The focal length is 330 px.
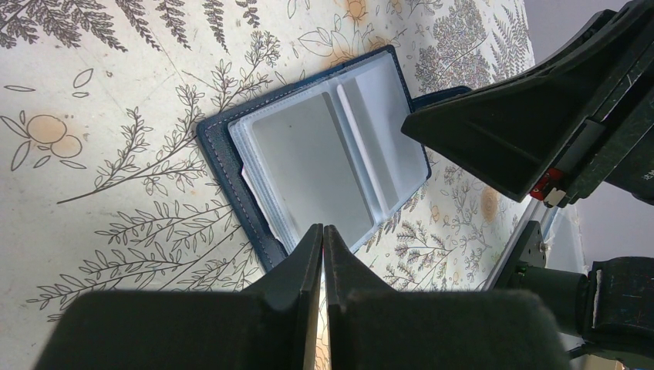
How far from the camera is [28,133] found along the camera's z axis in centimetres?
10.8

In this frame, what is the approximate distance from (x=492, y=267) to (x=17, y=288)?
0.371 metres

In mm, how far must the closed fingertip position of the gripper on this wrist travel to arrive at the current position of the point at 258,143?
50

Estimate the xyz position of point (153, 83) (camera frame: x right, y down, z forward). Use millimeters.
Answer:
(-71, -43, 133)

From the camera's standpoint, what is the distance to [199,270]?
145 millimetres

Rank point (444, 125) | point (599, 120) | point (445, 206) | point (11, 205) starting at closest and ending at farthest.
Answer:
point (11, 205)
point (599, 120)
point (444, 125)
point (445, 206)

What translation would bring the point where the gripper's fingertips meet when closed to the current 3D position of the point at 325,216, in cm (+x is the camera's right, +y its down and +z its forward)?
(0.1, -0.4, 3.1)

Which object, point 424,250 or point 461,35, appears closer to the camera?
point 424,250

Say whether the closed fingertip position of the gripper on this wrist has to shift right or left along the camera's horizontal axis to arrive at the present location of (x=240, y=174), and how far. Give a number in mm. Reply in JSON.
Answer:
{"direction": "left", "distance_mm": 38}

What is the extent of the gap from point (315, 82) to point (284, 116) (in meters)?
0.030

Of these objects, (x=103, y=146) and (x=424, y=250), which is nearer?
(x=103, y=146)

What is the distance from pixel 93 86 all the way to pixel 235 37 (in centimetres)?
6.6

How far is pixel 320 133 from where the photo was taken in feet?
0.585

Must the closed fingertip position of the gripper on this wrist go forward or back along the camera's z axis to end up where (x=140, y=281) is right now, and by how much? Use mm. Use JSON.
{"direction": "back", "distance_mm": 20}

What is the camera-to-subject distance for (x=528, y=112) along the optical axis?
0.565ft

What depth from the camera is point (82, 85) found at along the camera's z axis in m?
0.118

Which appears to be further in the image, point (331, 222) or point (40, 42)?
point (331, 222)

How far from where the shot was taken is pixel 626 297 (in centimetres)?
27.7

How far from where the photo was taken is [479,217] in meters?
0.329

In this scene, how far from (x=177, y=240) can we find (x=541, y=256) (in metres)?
0.446

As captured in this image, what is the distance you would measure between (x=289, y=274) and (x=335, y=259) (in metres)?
0.017

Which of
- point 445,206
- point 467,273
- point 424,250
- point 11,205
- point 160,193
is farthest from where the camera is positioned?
point 467,273

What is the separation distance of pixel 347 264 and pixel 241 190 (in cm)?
7.5

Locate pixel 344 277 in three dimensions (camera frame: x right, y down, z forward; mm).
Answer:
(4, 23, 86)

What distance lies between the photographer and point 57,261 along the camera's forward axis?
11.2 centimetres

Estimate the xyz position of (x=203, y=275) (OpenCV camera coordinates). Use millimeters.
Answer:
(-55, 38, 146)

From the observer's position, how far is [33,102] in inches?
4.28
